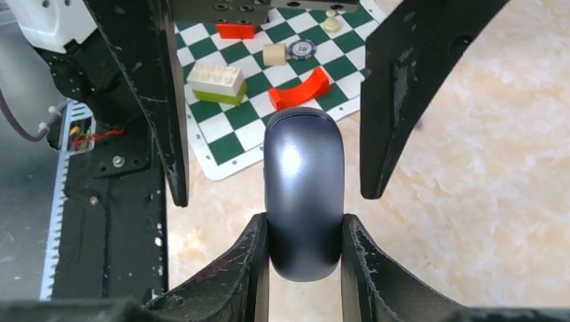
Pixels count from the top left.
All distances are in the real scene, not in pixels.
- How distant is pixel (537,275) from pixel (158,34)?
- around 405 millimetres
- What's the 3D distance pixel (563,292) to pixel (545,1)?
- around 434 millimetres
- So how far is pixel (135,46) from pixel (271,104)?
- around 412 millimetres
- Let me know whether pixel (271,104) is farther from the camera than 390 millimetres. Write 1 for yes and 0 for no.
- 1
